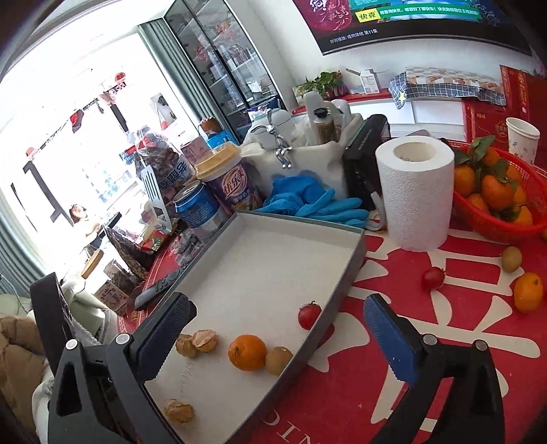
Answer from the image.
Which one is closer to the lens, the point at [242, 342] or the point at [166, 104], in this image?
a) the point at [166, 104]
b) the point at [242, 342]
Answer: b) the point at [242, 342]
Which one is closer to the lens, the point at [103, 247] or the point at [257, 113], in this image?
a) the point at [257, 113]
b) the point at [103, 247]
Answer: b) the point at [103, 247]
Which one is closer to the lens, the point at [306, 278] or the point at [424, 325], in this image?
a) the point at [306, 278]
b) the point at [424, 325]
Answer: b) the point at [424, 325]
distance the point at [103, 247] and the point at [166, 104]
a) 7209 mm
b) 15806 mm
c) 3288 mm
d) 1500 mm
Answer: c) 3288 mm
how far away is the point at [176, 264] from the camera in this shot
a) 360 mm
b) 674 mm
Answer: a) 360 mm
What's the 3D distance the point at [424, 325] to the point at [242, 342]?
a) 161 mm
b) 352 mm
Answer: a) 161 mm
